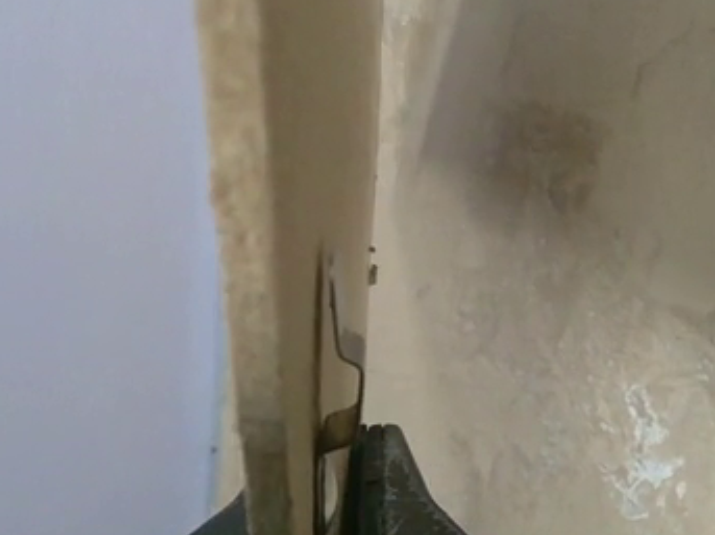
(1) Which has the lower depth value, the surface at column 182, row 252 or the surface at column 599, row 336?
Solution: The surface at column 599, row 336
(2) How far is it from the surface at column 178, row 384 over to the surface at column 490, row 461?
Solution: 29.2 cm
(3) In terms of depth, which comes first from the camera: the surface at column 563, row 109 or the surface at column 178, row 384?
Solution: The surface at column 563, row 109
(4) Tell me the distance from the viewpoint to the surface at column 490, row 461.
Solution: 49.3 cm
